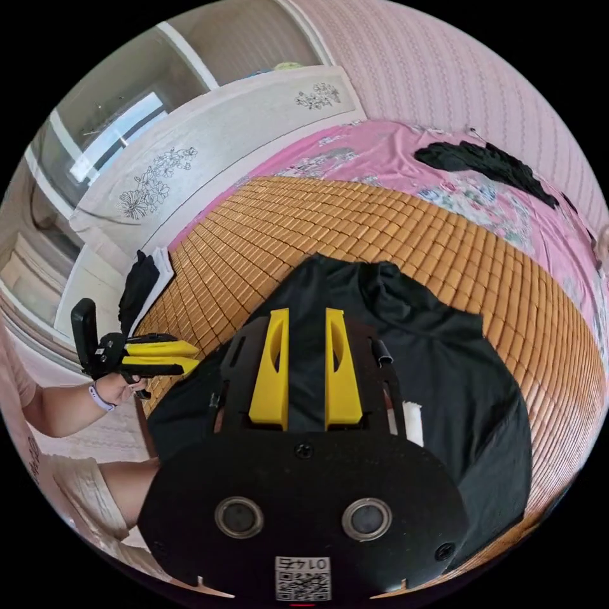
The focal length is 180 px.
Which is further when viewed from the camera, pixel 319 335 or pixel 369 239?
pixel 369 239

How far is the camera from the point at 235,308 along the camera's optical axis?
36.0 cm

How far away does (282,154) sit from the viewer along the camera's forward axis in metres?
0.809

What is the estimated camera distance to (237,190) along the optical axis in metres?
0.754

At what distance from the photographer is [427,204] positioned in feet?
1.093

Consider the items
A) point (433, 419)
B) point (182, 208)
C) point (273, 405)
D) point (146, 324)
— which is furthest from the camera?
point (182, 208)

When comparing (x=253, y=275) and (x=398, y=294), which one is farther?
(x=253, y=275)

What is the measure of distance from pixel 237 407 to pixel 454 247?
403 mm

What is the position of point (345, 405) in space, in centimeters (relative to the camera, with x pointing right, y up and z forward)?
(1.6, -3.8, 6.0)

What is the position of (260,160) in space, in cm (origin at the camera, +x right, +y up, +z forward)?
(-24.1, 80.3, 79.7)

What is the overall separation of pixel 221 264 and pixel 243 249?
0.076 meters

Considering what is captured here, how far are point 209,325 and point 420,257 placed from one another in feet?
1.482

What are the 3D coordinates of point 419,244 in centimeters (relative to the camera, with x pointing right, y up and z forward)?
(22.0, 11.7, 29.3)

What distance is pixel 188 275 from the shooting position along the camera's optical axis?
51.3 cm

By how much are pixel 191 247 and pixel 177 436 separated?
0.650 metres

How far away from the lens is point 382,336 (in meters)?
0.231

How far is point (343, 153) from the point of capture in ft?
2.069

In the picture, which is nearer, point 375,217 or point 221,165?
point 375,217

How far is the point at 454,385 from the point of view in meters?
0.168

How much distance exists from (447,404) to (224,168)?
3.799ft

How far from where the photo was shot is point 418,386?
7.36 inches

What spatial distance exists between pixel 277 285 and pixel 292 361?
15.8cm

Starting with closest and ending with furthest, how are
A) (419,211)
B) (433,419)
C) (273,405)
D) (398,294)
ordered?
1. (273,405)
2. (433,419)
3. (398,294)
4. (419,211)
